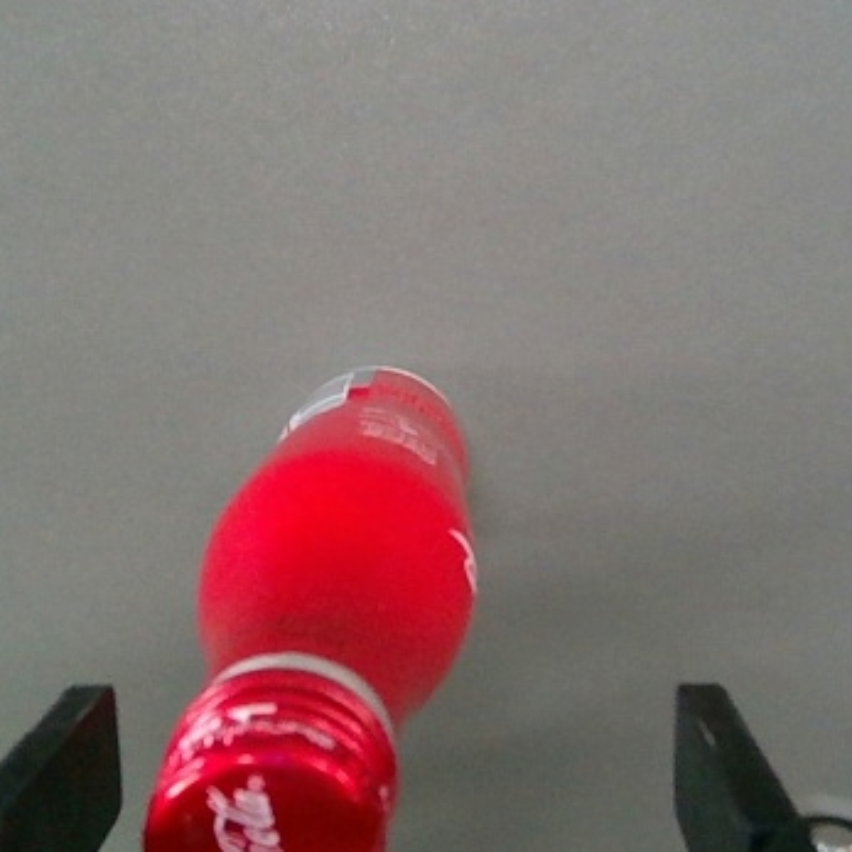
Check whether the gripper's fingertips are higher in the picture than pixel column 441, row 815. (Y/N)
Y
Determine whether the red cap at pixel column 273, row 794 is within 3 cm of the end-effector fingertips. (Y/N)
N
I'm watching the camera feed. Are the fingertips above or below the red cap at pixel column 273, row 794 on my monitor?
above
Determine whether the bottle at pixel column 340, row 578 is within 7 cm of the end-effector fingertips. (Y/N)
Y
